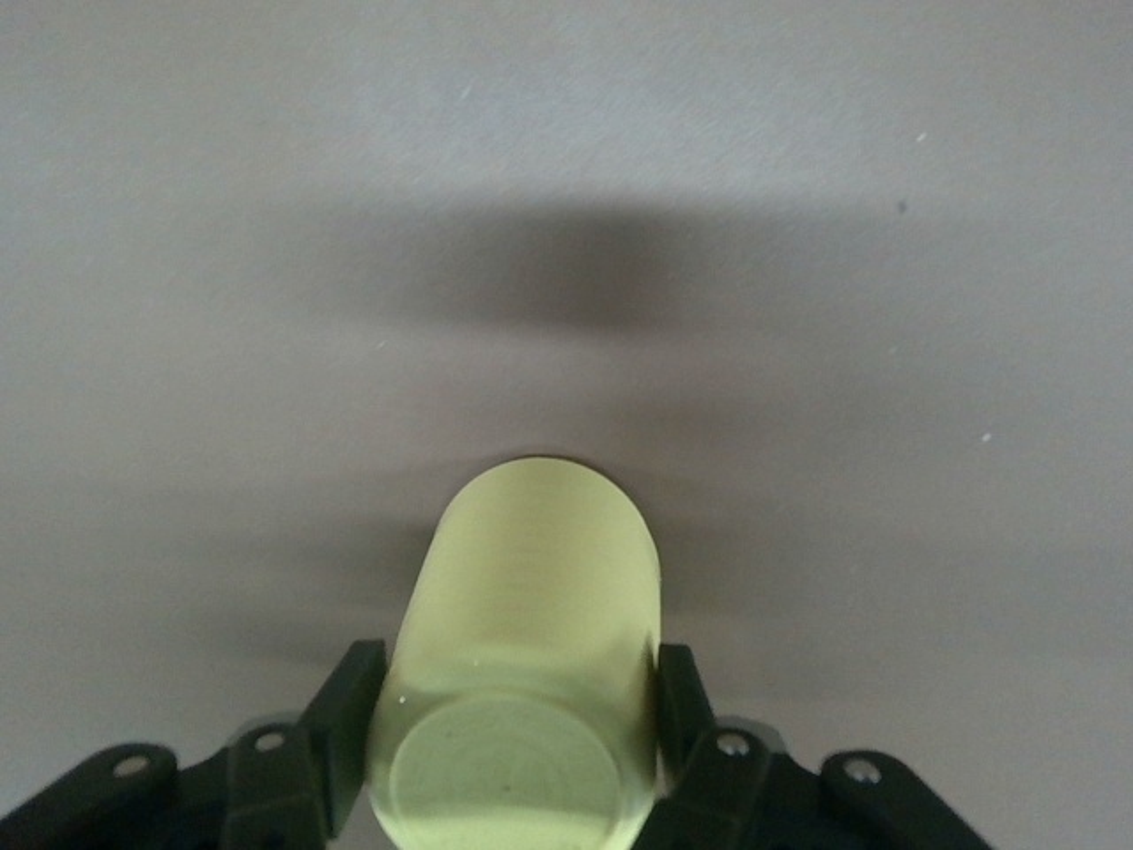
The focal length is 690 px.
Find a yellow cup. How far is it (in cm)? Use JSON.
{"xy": [514, 742], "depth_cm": 12.2}
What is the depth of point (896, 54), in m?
0.166
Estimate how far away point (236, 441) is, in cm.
20.5
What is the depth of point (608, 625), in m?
0.139
